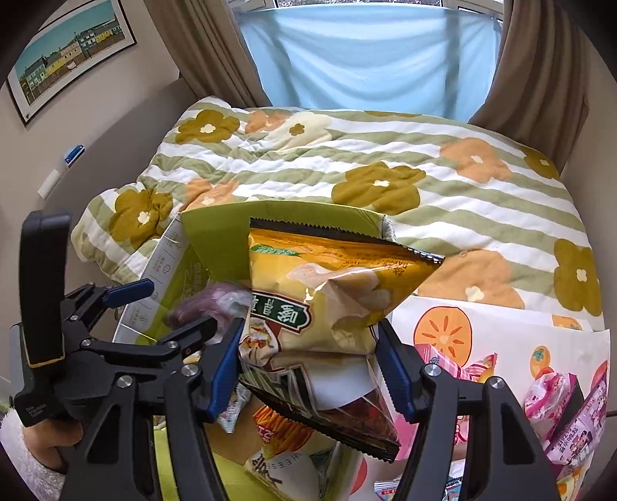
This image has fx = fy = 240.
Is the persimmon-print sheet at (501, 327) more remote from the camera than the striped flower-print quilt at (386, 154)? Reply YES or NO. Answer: NO
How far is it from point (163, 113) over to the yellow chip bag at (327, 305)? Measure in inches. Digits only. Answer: 55.2
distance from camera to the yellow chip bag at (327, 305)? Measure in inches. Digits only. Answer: 3.3
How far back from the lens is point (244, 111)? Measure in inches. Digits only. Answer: 39.2
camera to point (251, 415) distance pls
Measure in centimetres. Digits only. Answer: 23.0
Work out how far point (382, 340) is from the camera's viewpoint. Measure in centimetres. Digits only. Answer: 9.3
